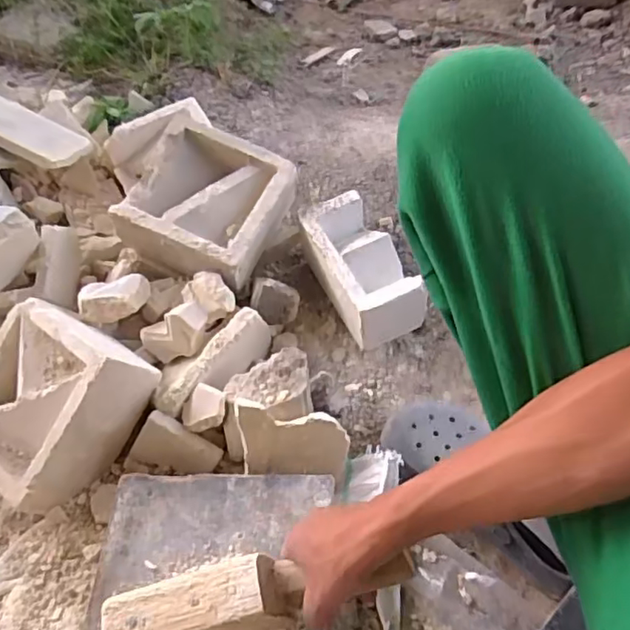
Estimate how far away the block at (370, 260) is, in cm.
84.6
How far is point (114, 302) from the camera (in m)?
0.782
